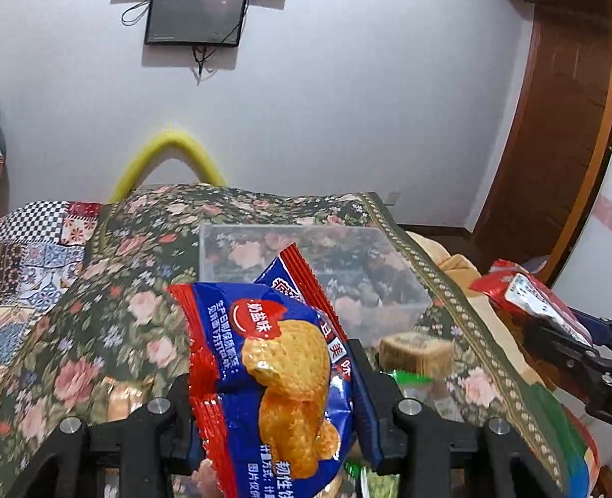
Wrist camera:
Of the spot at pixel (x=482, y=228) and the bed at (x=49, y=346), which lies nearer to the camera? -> the bed at (x=49, y=346)
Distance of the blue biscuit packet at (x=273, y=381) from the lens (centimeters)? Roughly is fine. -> about 7 centimeters
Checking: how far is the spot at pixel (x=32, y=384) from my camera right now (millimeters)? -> about 228 millimeters
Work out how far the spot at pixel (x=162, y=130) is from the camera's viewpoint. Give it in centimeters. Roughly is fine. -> about 118 centimeters
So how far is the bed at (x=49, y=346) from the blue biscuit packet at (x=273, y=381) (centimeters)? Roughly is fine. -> about 38 centimeters
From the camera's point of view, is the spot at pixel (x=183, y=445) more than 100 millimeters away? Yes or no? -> no
